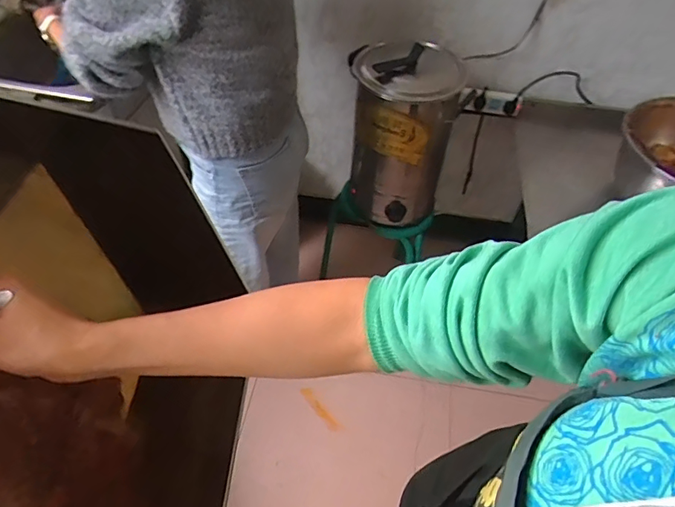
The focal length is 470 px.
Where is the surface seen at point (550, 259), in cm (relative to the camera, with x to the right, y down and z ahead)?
(12.2, 0.3, 26.9)

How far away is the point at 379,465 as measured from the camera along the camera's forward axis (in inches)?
51.39

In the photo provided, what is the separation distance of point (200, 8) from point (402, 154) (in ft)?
1.819

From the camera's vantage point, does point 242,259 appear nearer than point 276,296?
No

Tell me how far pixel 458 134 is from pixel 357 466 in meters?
0.995

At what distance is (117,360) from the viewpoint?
333mm

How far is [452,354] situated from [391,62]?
34.87 inches

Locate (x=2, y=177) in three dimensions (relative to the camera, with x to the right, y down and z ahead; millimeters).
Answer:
(-440, -100, 616)

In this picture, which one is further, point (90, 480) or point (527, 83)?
point (527, 83)

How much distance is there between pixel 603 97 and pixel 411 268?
107.2 cm

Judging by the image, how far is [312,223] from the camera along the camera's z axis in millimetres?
1777

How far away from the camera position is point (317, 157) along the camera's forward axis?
171.1cm

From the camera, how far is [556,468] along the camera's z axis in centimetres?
24.1

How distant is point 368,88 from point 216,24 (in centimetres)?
38.6

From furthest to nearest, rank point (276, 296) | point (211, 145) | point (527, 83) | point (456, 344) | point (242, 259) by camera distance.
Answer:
point (527, 83) → point (242, 259) → point (211, 145) → point (276, 296) → point (456, 344)

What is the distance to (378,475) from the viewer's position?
4.222ft

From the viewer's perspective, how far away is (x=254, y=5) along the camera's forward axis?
28.43 inches

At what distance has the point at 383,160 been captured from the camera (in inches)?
44.34

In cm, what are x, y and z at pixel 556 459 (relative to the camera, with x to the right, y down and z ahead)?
(11.4, 10.7, 24.4)

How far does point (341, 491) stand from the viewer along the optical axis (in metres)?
1.279

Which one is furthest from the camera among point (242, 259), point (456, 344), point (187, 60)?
point (242, 259)

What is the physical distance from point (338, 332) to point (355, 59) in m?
0.873

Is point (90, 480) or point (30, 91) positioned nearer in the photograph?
point (90, 480)
